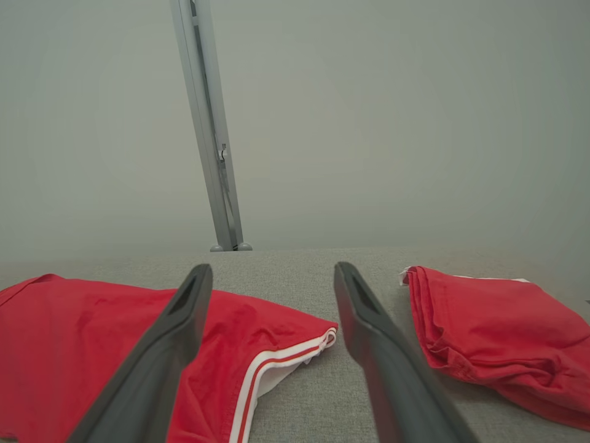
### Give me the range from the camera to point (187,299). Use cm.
8.7

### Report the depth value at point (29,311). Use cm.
30.2

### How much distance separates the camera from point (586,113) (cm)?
63.9

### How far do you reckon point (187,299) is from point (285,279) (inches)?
12.8

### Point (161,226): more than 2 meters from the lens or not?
no

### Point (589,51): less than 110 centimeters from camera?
yes

